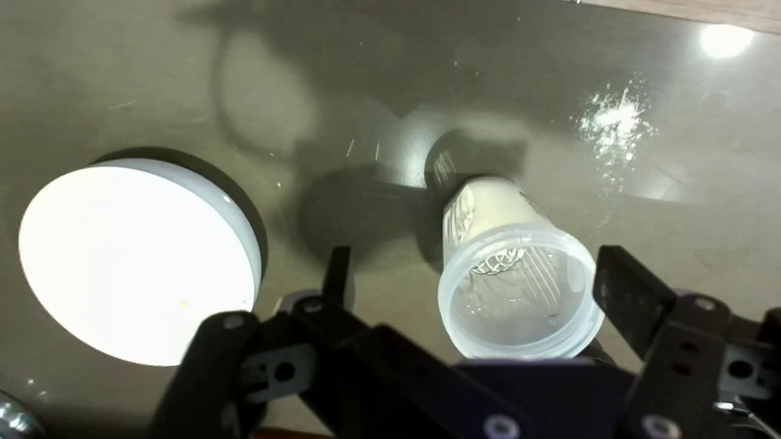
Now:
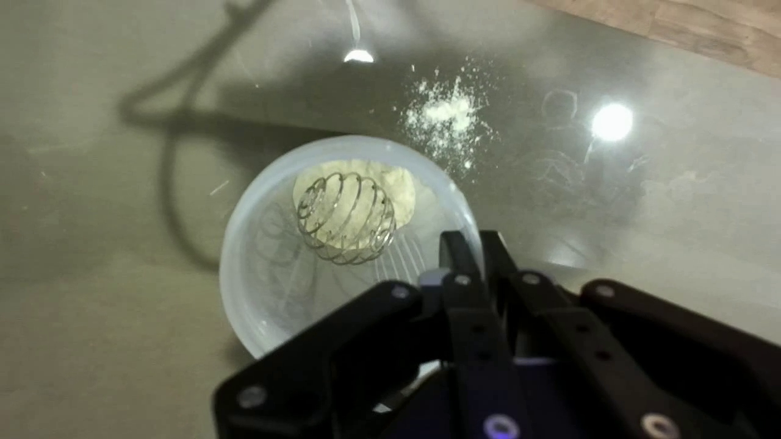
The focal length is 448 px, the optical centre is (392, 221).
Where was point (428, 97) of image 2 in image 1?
[599, 106]
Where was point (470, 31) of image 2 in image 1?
[639, 49]
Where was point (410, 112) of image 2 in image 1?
[583, 119]
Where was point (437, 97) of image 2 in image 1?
[607, 105]
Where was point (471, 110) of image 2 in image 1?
[635, 112]
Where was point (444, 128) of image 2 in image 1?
[611, 129]
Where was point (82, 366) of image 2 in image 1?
hidden
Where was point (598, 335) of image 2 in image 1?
on the gripper
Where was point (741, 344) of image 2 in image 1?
on the gripper
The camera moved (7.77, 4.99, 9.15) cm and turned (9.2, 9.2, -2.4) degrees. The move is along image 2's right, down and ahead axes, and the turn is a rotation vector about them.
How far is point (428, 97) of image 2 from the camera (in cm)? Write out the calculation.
Same point in image 1: (599, 106)
Lens distortion: small
Without the rotation = (599, 106) rotated by (-9.2, -9.2, 2.4) degrees = (516, 191)
Disparity in y = 191 − 97 = 94 px
Pixels from centre = 191 − 221 = -30 px
Depth = (focal length × move down − pixels from centre × move ahead) / disparity = (448 × 4.99 − (-30) × 9.15) / 94 = (2235.52 − (-274.5)) / 94 = 2510.02 / 94 = 26.7 cm
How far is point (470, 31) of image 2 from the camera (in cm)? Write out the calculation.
Same point in image 1: (639, 49)
Lens distortion: small
Without the rotation = (639, 49) rotated by (-9.2, -9.2, 2.4) degrees = (549, 144)
Disparity in y = 144 − 31 = 113 px
Pixels from centre = 144 − 221 = -77 px
Depth = (focal length × move down − pixels from centre × move ahead) / disparity = (448 × 4.99 − (-77) × 9.15) / 113 = (2235.52 − (-704.55)) / 113 = 2940.07 / 113 = 26.0 cm
